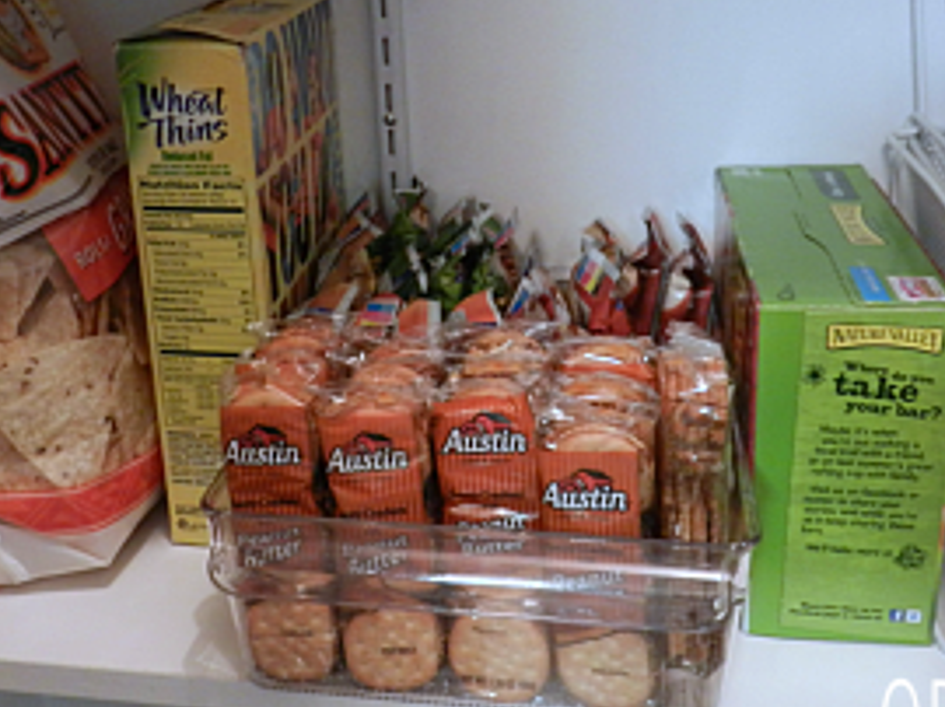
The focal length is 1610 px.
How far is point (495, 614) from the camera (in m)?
0.62
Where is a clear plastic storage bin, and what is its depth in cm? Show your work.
Location: (481, 610)
Edge pixels: (215, 582), (726, 624)
Span in pixels = √((726 − 215)² + (624 − 582)²) = 513 px
Actual span ≈ 19.9 cm
Distance = focal length × actual span ÷ span in pixels = 1610 × 19.9 ÷ 513 = 62.5 cm
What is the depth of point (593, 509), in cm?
61.9
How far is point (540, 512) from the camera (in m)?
0.63
